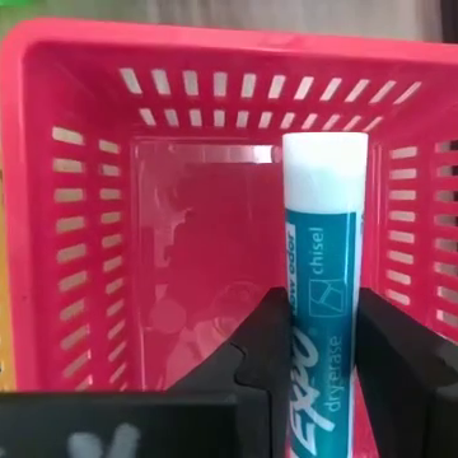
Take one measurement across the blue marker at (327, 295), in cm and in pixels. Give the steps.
Physical size ≈ 1.5 cm
Edges: (288, 295), (358, 295)
Apparent size = 358 − 288 = 70 px
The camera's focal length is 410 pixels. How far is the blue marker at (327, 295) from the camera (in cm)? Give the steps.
Depth = focal length × physical size / apparent size = 410 × 1.5 / 70 = 8.8 cm
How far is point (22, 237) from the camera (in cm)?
8.3
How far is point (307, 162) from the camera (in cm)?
8.1
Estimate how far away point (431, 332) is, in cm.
7.7
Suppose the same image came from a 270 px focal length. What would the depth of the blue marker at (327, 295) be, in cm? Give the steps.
Depth = focal length × physical size / apparent size = 270 × 1.5 / 70 = 5.8 cm
